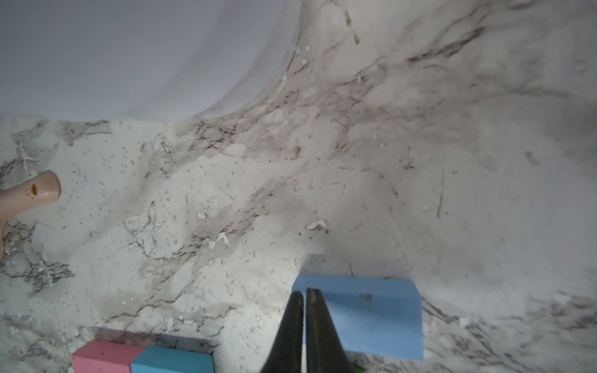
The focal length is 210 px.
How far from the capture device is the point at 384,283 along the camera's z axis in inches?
4.08

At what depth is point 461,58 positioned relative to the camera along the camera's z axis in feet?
0.30

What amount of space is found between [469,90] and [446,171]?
3.4 cm

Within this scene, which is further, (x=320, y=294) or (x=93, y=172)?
(x=93, y=172)

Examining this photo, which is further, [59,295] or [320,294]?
[59,295]

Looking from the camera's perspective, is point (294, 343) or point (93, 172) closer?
point (294, 343)

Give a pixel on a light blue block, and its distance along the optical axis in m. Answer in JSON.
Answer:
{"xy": [371, 316], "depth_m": 0.096}

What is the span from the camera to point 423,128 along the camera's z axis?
0.10 meters

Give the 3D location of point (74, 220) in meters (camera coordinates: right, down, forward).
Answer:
(-0.181, 0.026, 0.167)

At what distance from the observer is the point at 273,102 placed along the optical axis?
0.12m

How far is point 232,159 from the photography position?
126mm

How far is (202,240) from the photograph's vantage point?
0.448ft

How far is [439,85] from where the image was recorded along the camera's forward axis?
9.5 centimetres

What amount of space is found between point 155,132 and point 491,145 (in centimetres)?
18.7

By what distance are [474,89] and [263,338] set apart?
0.552ft

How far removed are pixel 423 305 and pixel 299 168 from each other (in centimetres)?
9.0

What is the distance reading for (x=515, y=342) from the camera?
9.6 centimetres

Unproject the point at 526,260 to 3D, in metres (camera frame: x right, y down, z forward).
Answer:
(0.100, 0.031, 0.092)
